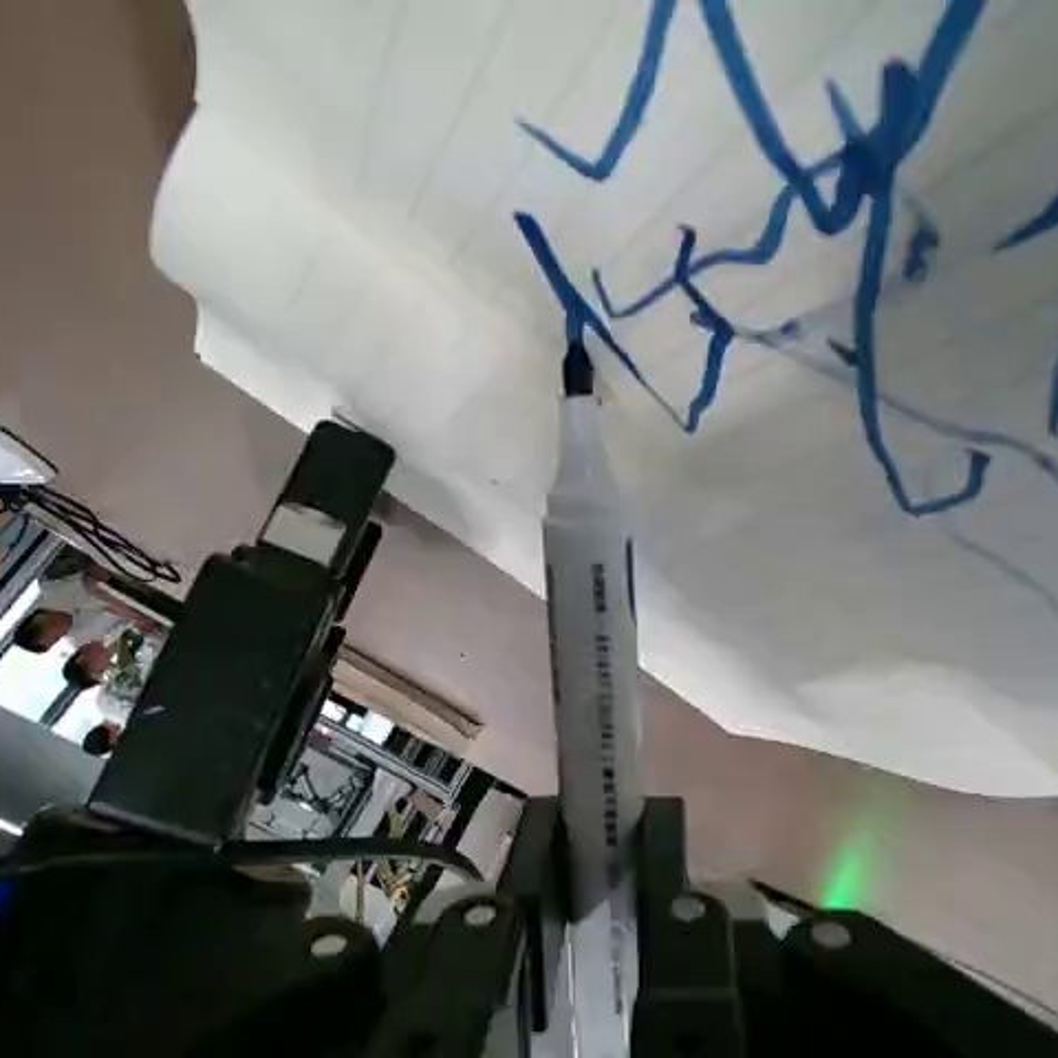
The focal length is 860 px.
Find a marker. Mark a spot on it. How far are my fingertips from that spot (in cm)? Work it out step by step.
Where the fingertips would meet: pixel (610, 832), depth ~ 15.6 cm
Marker: pixel (583, 527), depth ~ 13.1 cm
Ahead = object depth - fingertip depth = 13.1 - 15.6 = -2.5 cm
Right of the fingertips ~ -0.3 cm
Down from the fingertips ~ -5.5 cm
Distance = sqrt(ahead**2 + right**2 + down**2) = sqrt((-2.5)**2 + (-0.3)**2 + (-5.5)**2) = 6.0 cm
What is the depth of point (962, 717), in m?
0.18
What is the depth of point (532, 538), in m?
0.22
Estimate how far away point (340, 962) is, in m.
0.10
